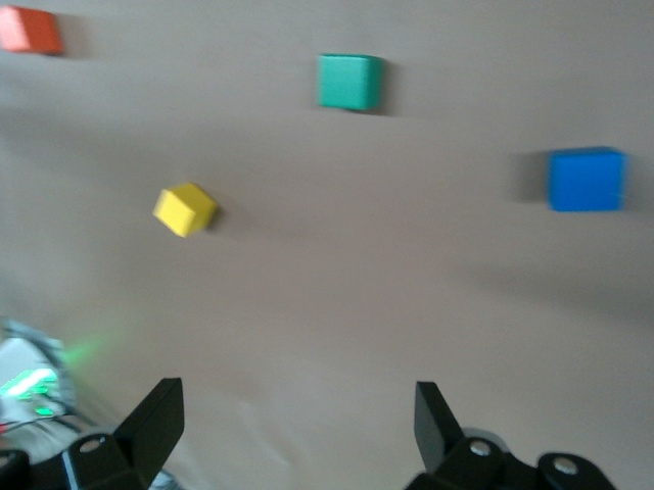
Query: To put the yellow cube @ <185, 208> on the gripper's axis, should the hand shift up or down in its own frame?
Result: up
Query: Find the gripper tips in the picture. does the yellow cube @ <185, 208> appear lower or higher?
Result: higher
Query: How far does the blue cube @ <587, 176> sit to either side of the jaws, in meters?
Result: right 0.229
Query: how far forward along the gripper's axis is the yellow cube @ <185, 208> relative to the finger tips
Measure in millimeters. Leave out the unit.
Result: 370
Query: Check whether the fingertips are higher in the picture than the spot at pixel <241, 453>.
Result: yes
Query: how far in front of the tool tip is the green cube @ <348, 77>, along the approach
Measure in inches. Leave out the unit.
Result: 9.3
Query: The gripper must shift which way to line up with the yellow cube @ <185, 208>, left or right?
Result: left
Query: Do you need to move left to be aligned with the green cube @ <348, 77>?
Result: no
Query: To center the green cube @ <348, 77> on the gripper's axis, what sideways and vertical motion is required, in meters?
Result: right 0.031, up 0.195
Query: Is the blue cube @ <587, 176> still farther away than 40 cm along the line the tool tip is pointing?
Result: no
